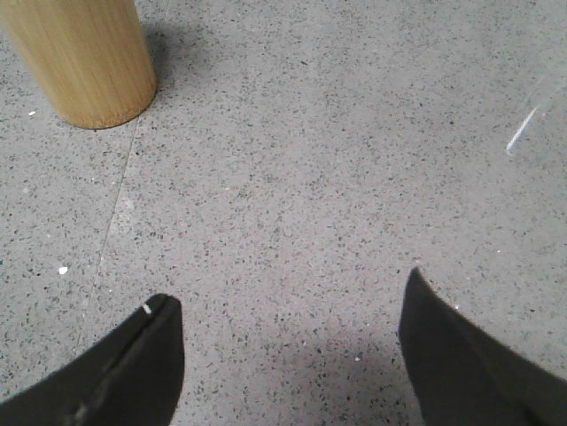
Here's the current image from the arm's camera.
how far away is the spot at pixel (x=485, y=321) from the camera in this shot
[mm] A rough figure will do. Write numbers in words. Answer: two hundred sixty millimetres
In three-dimensional space, how far apart are the spot at pixel (x=146, y=201) and the spot at pixel (x=532, y=112) in mm? A rough figure will do. Write numbers in words. Answer: two hundred ninety-eight millimetres
Report the point-to-point distance between the spot at pixel (x=56, y=390) and the spot at pixel (x=393, y=384). [mm] A rough figure will do. Write numbers in words. Answer: two hundred eight millimetres
Which is closer to where the photo was taken from, the spot at pixel (x=283, y=209) or the spot at pixel (x=393, y=384)? Answer: the spot at pixel (x=393, y=384)
What's the 3D distance the spot at pixel (x=144, y=141) to the spot at pixel (x=485, y=321) in mm? A rough figure will do. Write numbers in words. Answer: two hundred fifty-five millimetres
Is the spot at pixel (x=56, y=390) nearer the camera than the spot at pixel (x=146, y=201) is? Answer: yes
Tell me the distance from the camera to the spot at pixel (x=532, y=112). [mm] A rough figure will do. Write numbers in words. Answer: three hundred forty-two millimetres
Report the depth value at the spot at pixel (x=144, y=141). [mm] A rough figure will do. Write numbers in words. Answer: three hundred nineteen millimetres
